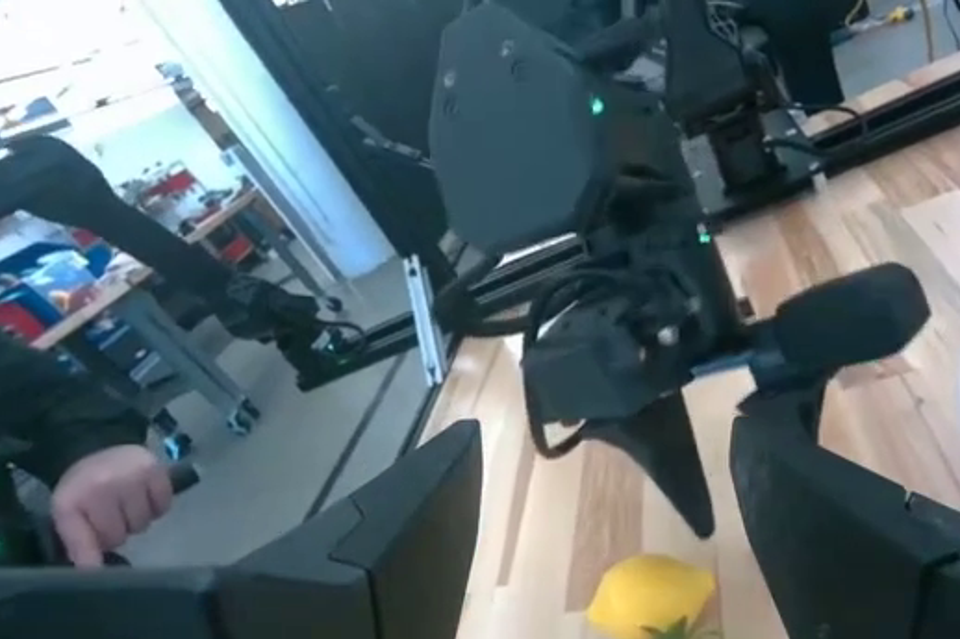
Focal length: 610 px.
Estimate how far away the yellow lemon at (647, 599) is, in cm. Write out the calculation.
True size ≈ 4.7 cm
Edge pixels: (603, 579), (696, 621)
Apparent size = sqrt((696 - 603)^2 + (621 - 579)^2) = 102 px
Distance = focal length * true size / apparent size = 610 * 4.7 / 102 = 28.1 cm
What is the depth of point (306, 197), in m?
4.290
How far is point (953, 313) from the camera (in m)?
0.369
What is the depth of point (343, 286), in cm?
459.8
